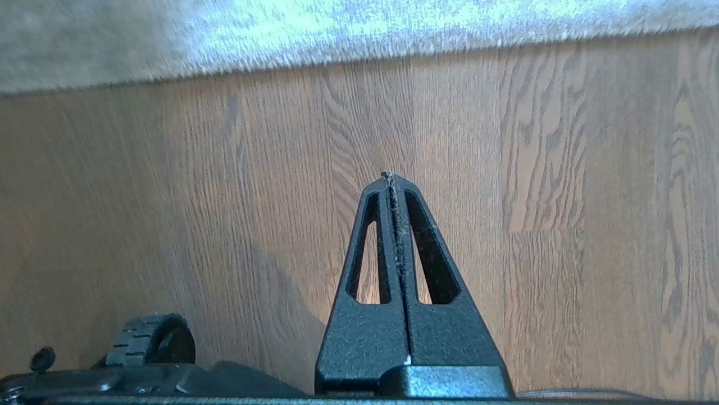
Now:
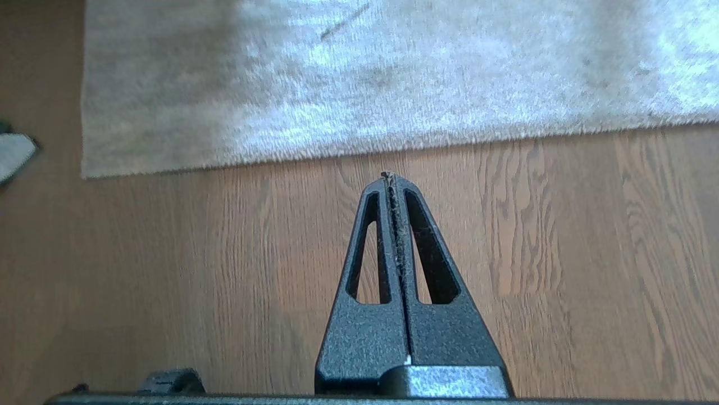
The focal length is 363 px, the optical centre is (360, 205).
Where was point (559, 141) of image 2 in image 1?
[608, 44]
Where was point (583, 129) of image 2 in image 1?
[644, 28]
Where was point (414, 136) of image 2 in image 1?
[422, 36]
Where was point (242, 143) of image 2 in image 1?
[198, 46]
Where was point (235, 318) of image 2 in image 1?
[214, 257]
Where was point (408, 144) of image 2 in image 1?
[414, 47]
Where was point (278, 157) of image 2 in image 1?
[247, 66]
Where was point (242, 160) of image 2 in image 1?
[200, 69]
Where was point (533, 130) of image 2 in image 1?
[578, 29]
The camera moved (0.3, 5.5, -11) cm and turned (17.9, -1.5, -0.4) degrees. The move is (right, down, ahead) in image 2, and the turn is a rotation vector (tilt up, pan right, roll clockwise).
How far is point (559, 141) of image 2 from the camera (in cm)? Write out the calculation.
Match in image 1: (608, 44)
Lens distortion: small
With the camera's turn undone = (608, 44) rotated by (-17.9, 1.5, 0.4) degrees = (602, 167)
Parallax in x = 602 - 559 = 43 px
Pixels from centre = 602 - 360 = 242 px
Depth = (focal length * move right - pixels from centre * move ahead) / parallax = (363 * 0.3 - 242 * (-11)) / 43 = (108.9 - (-2662)) / 43 = 2770.9 / 43 = 64.4 cm
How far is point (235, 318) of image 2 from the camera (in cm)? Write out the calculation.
Match in image 1: (214, 257)
Lens distortion: small
With the camera's turn undone = (214, 257) rotated by (-17.9, 1.5, 0.4) degrees = (210, 380)
Parallax in y = 380 - 318 = 62 px
Pixels from centre = 380 - 205 = 175 px
Depth = (focal length * move down - pixels from centre * move ahead) / parallax = (363 * 5.5 - 175 * (-11)) / 62 = (1996.5 - (-1925)) / 62 = 3921.5 / 62 = 63.2 cm
